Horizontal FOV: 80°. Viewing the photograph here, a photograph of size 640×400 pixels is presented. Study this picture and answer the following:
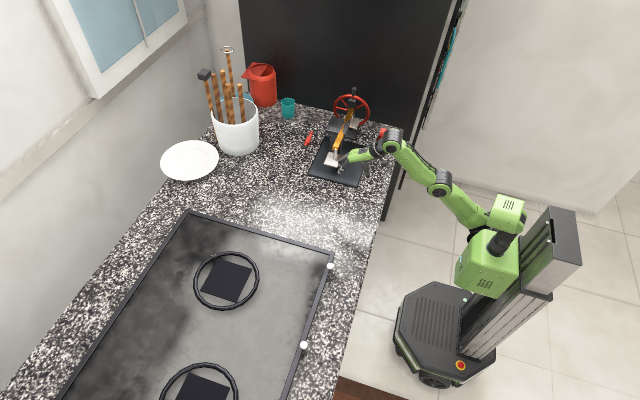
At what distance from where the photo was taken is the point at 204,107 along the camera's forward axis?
9.674 feet

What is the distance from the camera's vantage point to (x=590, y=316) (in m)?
2.381

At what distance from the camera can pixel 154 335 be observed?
1.245 meters

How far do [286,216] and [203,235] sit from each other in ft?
1.111

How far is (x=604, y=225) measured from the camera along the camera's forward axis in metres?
2.847

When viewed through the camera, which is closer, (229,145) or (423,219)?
(229,145)

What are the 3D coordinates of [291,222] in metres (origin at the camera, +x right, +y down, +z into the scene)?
(-0.118, 0.093, 1.580)

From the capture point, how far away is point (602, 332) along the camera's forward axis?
2319 millimetres

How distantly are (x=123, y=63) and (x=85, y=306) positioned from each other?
1230 mm

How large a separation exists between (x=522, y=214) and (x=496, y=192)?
5.999 ft

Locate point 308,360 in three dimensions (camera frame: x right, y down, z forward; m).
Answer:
(-0.037, 0.518, 1.236)

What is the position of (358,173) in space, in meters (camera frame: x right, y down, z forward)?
(0.176, -0.121, 1.750)

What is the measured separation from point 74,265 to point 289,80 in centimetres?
153.4

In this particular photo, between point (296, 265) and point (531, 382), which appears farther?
point (531, 382)

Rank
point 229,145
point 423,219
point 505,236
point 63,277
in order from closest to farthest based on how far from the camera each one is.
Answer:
point 505,236 → point 229,145 → point 63,277 → point 423,219

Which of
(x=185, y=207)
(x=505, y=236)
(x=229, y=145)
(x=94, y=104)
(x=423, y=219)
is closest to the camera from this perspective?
(x=505, y=236)

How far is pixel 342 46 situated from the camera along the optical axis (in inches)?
73.04

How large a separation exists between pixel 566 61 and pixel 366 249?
1684mm

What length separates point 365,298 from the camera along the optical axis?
2.383 m

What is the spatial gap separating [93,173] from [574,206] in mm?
3241

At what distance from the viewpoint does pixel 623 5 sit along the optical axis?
1.895 meters

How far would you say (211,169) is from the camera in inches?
67.78

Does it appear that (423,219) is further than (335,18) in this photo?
Yes
